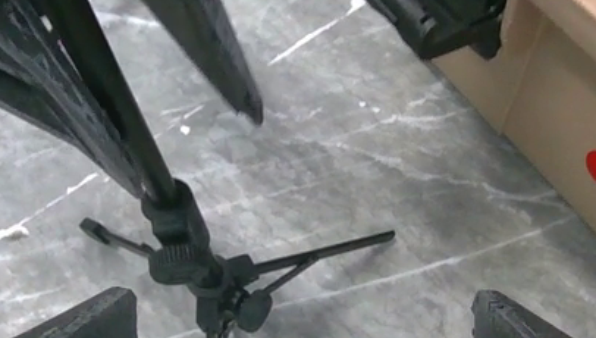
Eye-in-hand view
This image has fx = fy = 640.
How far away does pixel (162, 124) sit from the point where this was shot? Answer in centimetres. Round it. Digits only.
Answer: 45
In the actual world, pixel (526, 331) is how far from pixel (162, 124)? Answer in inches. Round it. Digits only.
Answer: 14
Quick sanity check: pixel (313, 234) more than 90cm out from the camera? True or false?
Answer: false
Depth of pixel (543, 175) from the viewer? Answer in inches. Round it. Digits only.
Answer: 15
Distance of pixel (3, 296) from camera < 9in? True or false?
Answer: false
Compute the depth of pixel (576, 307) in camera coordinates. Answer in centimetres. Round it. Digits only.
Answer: 36
